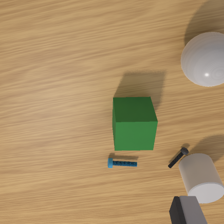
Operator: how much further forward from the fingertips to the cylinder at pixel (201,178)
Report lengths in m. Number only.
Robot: 0.171
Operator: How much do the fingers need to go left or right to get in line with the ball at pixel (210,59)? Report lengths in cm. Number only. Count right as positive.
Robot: 12.3
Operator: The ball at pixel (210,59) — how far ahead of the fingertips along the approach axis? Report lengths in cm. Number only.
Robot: 17.0
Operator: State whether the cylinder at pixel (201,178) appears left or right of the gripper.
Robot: right
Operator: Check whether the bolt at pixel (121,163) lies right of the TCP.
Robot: yes
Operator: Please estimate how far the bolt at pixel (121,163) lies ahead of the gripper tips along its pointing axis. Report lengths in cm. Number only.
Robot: 20.4
